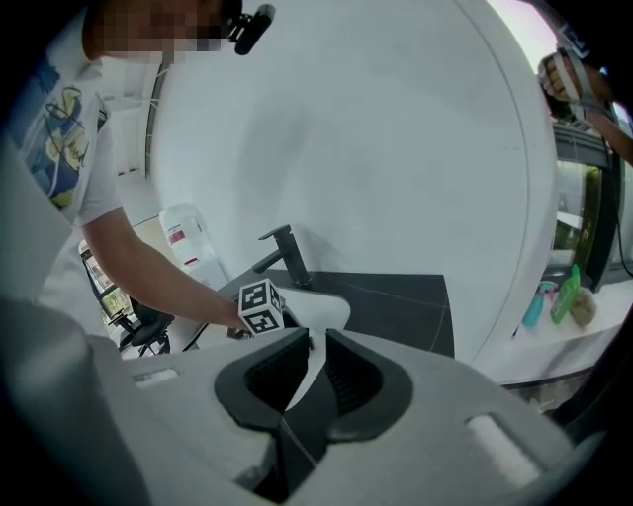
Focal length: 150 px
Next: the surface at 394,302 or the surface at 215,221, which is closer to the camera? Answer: the surface at 394,302
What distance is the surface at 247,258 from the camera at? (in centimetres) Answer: about 72.6 cm
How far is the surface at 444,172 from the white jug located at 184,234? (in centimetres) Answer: about 128.3 cm
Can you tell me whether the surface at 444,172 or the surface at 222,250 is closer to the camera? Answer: the surface at 444,172
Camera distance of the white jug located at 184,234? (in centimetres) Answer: about 80.5 cm
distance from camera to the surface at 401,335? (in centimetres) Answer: about 21.0 cm
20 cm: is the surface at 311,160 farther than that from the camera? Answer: yep
